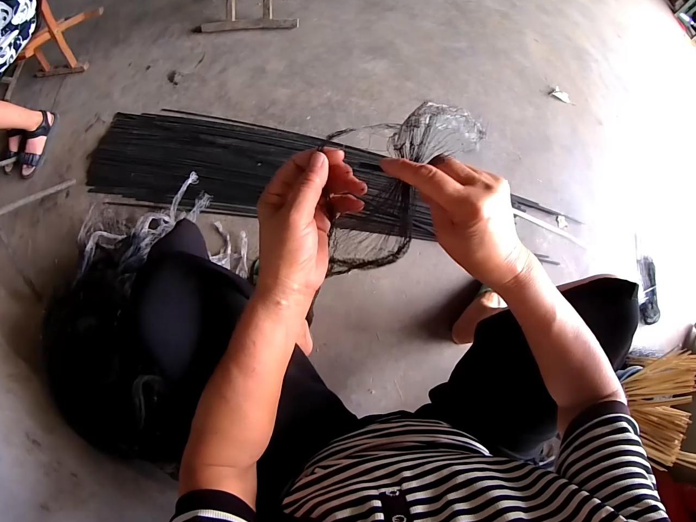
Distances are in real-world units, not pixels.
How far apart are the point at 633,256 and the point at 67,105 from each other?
1969 mm

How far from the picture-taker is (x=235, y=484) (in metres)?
0.255

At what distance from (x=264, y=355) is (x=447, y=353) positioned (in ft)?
1.916

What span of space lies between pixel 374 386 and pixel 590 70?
1332mm

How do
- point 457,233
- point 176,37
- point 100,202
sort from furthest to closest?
point 176,37, point 100,202, point 457,233

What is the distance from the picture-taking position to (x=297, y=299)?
27.5 centimetres

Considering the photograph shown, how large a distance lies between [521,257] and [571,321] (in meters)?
0.088

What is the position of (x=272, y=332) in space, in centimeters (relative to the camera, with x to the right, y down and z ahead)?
(-6.3, 6.0, 27.1)

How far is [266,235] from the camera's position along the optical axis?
0.873 ft

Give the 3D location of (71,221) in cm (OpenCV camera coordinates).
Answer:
(-78.9, -10.7, 71.0)

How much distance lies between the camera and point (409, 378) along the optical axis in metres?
0.734

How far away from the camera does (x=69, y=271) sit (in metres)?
0.698

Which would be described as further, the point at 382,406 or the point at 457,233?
the point at 382,406

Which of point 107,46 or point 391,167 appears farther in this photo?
point 107,46

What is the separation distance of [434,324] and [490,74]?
741 millimetres

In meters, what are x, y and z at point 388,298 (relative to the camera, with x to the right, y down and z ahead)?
(0.092, 0.084, 0.742)

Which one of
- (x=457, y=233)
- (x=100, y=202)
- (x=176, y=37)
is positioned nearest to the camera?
(x=457, y=233)

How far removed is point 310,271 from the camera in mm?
275

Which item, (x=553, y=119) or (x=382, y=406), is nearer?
(x=382, y=406)

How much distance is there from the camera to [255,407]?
0.278 meters

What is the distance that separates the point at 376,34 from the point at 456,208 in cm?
84.8

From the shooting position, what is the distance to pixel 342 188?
0.281 m

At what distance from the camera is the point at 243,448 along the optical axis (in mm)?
274
